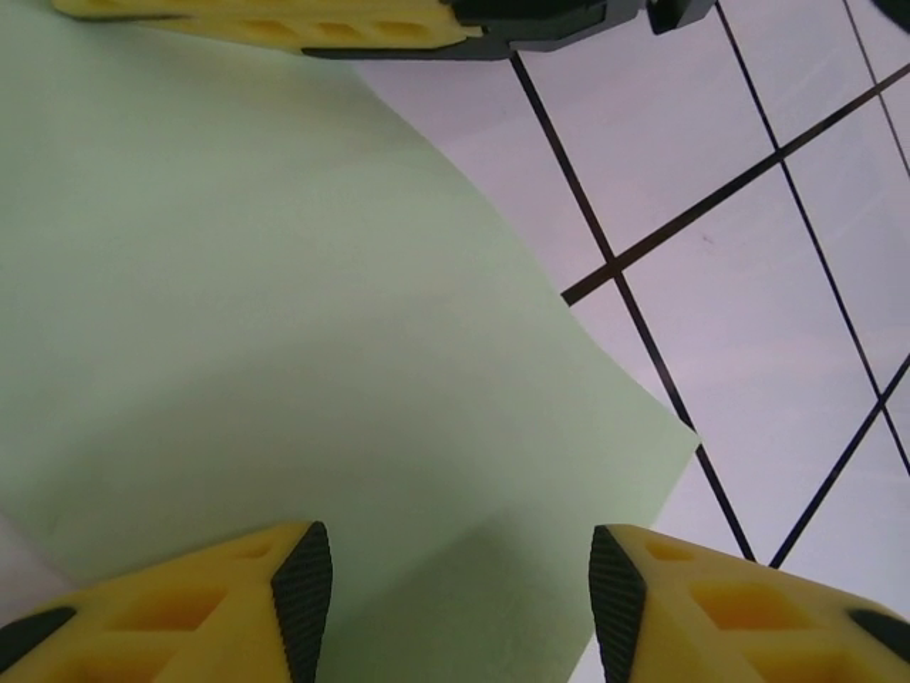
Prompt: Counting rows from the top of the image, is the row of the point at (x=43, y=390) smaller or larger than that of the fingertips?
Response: smaller

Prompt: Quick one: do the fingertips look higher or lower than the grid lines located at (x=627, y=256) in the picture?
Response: lower

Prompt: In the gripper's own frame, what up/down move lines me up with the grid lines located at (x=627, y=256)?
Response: up 2.7 centimetres

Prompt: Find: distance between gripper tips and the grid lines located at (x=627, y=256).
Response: 9.0 centimetres

